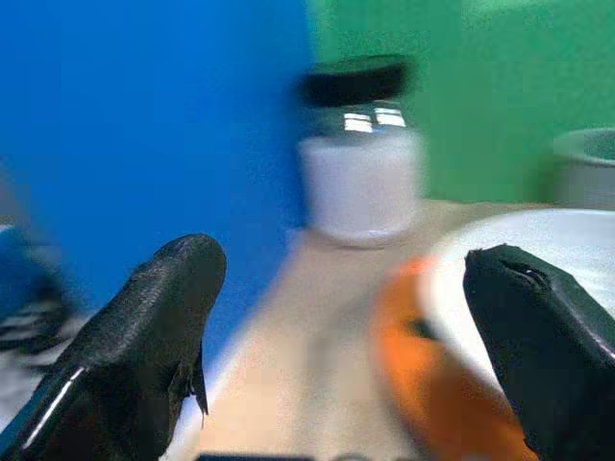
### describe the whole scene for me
Two shiny black gripper fingers reach in from the lower left and right over a light tan surface. A pale jar with a dark lid stands near the back, and on the right there's a white plate with something orange by its edge and a greyish round container behind it. A blue panel fills the left and a green one the back, and most of the image is blurred.

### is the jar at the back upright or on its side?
upright

### The plate located at column 550, row 233 — depth (centimetres)?
22.9 cm

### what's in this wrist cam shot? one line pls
A blurry close-up of a tabletop between two black gripper fingers, with a dark-lidded jar, a white plate and an orange item, and blue and green panels behind.

### How far away from the viewer does the point at column 543, row 238 sit (centimetres)?
23.0 cm

